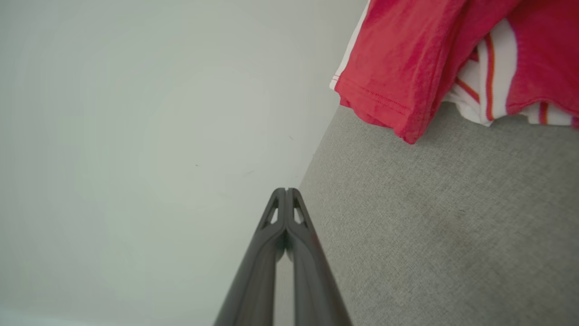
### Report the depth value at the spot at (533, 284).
around 9.6 cm

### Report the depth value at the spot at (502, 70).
around 11.5 cm

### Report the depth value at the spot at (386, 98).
around 16.3 cm

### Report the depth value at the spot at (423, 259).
around 15.0 cm

